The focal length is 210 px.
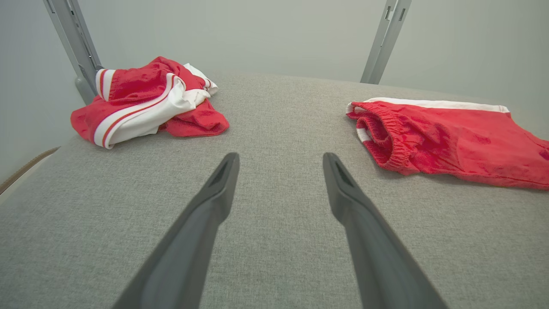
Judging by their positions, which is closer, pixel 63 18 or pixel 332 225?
pixel 332 225

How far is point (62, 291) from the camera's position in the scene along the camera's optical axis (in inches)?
5.81

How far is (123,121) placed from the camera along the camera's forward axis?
0.229m

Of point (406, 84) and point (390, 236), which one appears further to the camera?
point (406, 84)

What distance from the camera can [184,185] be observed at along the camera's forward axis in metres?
0.217

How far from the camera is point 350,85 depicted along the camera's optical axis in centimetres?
45.0

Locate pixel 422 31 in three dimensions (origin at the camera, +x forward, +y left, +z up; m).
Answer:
(0.668, -0.485, 0.377)

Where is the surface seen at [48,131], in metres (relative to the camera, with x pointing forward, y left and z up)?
(0.544, 0.623, 0.041)

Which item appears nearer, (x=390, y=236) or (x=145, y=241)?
(x=390, y=236)

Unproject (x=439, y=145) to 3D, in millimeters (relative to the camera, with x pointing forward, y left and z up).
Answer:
(233, -188, 2)

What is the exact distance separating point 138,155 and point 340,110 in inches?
11.66

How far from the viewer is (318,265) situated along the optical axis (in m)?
0.174

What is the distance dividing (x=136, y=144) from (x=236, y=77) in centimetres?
24.5

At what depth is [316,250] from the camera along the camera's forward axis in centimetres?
18.2

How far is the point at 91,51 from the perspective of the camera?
705mm

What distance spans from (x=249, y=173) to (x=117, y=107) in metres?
0.170

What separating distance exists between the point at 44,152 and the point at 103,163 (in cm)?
48.0

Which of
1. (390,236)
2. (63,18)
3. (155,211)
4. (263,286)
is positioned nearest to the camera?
(390,236)

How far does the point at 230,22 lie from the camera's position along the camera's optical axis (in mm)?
668

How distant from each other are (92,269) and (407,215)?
287mm

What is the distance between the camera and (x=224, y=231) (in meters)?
0.187

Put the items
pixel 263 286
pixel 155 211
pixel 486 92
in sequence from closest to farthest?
pixel 263 286, pixel 155 211, pixel 486 92

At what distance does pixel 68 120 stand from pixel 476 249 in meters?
0.945
